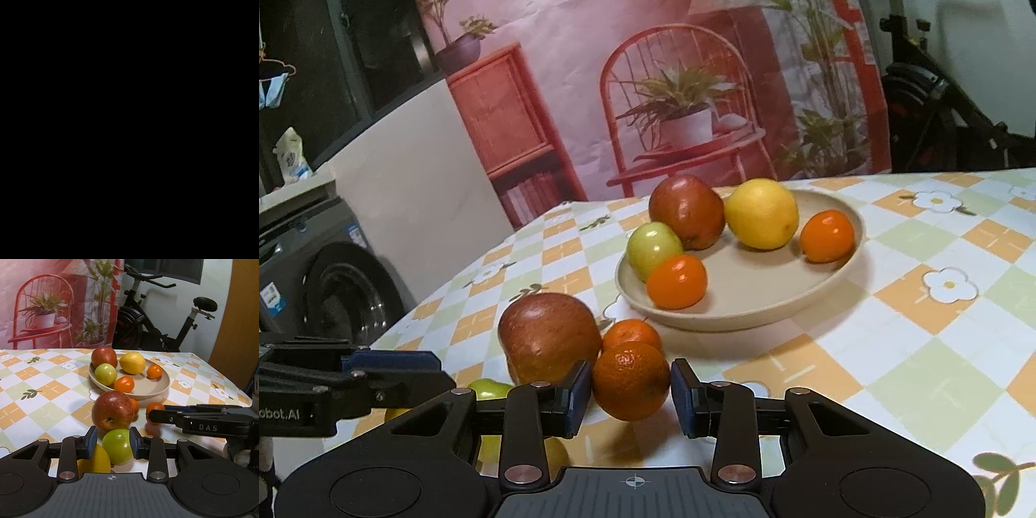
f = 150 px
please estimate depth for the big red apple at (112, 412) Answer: approx. 205 mm
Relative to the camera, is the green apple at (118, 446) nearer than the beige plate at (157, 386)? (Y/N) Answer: Y
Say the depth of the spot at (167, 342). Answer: approx. 1288 mm
